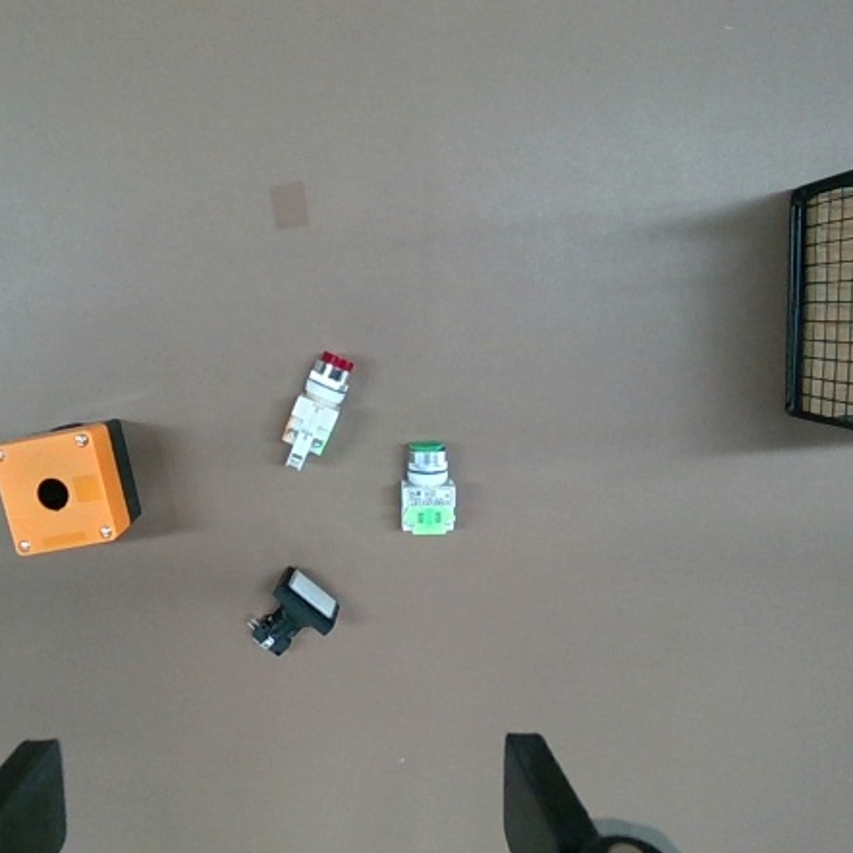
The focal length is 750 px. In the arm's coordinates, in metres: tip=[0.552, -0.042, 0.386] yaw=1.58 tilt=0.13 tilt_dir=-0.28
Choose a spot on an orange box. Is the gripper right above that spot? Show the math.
Orange box: pixel (66, 483)
Going straight down, the gripper lands at: (341, 441)
Error right in the picture ≈ -0.182 m
Error up in the picture ≈ -0.013 m
Picture right, in the arm's axes = (cos(yaw), sin(yaw)) = (cos(1.58), sin(1.58)) = (-0.009, 1.000)
Picture up, in the arm's axes = (-sin(yaw), cos(yaw)) = (-1.000, -0.009)
Move = error right * picture right + error up * picture up = -0.182 * (-0.009, 1.000) + (-0.013) * (-1.000, -0.009) = (0.015, -0.182) m
Target = tip + move = (0.552, -0.042) + (0.015, -0.182) = (0.567, -0.224) m
Distance to move = sqrt(0.015^2 + (-0.182)^2) = 0.183 m
Lined up (within 0.02 m)? 0.183 >= 0.02, so no
